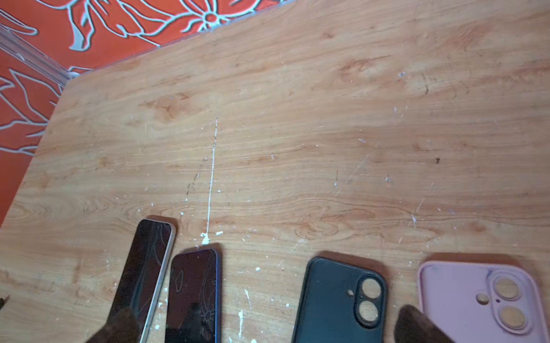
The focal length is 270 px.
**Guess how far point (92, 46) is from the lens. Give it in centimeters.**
62.5 cm

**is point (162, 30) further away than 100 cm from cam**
no

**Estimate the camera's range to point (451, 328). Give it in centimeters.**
20.9 cm

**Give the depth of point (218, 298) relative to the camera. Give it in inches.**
11.6 in

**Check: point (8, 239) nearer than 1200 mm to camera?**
yes

